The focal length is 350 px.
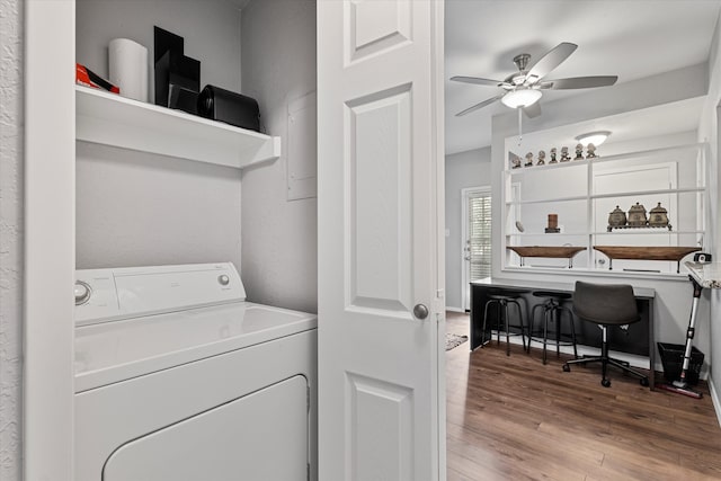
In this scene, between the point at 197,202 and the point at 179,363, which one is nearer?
the point at 179,363

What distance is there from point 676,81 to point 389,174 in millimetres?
3695

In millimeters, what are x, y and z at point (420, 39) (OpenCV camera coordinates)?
(173, -576, 993)

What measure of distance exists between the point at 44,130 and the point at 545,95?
424 cm

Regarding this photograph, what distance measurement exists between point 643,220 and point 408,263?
3.38 m

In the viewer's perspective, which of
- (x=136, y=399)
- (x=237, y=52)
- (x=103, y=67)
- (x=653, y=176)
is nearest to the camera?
(x=136, y=399)

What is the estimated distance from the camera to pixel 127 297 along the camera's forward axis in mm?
1247

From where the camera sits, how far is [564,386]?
275 centimetres

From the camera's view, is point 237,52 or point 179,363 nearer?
point 179,363

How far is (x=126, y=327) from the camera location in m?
1.14

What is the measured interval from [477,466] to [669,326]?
8.53 ft

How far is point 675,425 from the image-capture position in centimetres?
219

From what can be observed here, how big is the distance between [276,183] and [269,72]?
0.55 metres

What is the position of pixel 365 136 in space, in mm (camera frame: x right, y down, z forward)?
(16, -332, 1107)

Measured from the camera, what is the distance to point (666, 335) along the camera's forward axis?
10.3 ft

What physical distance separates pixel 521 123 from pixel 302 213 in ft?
10.5

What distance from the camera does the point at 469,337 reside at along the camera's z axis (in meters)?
4.09

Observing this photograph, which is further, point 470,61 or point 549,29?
point 470,61

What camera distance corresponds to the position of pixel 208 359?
0.96 meters

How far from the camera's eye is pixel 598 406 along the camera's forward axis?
2.44m

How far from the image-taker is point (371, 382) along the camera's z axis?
1.11m

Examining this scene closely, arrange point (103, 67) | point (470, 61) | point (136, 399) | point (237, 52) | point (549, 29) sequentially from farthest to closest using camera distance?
point (470, 61) > point (549, 29) > point (237, 52) > point (103, 67) > point (136, 399)

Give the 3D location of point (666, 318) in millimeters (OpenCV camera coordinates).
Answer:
(2761, 702, 3117)
